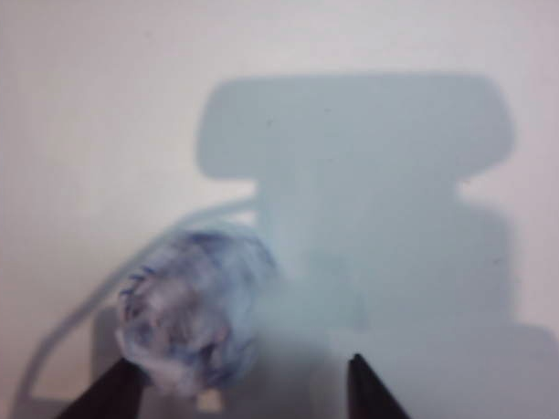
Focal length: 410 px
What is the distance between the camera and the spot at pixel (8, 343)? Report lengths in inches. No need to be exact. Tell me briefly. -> About 5in from the camera.
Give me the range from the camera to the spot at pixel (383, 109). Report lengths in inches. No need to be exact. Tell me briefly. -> Estimated at 4in.
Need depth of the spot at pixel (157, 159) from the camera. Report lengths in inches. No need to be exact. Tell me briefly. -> 5in.
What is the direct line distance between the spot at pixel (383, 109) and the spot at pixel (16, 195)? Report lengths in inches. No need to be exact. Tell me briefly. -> approx 4in
